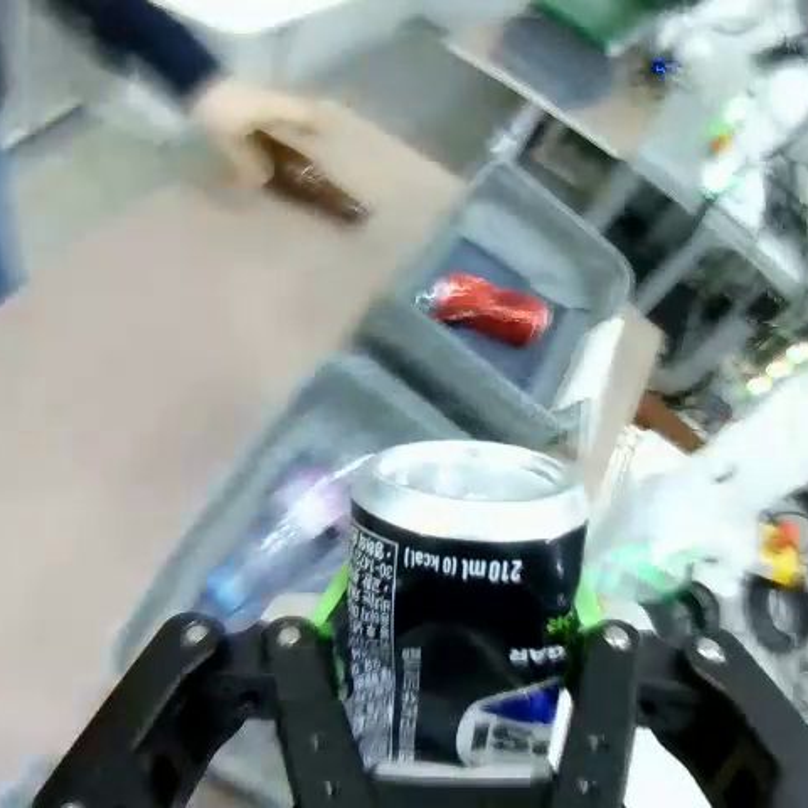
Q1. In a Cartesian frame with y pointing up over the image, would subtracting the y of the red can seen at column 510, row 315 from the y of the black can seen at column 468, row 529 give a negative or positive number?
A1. negative

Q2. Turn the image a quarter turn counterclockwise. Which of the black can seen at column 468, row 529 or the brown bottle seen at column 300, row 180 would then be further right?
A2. the black can

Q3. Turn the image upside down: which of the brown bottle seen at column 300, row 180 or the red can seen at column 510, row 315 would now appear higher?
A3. the red can

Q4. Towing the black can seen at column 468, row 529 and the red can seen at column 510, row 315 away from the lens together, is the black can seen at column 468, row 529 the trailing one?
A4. yes

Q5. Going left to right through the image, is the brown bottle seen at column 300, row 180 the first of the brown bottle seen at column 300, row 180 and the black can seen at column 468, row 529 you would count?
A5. yes

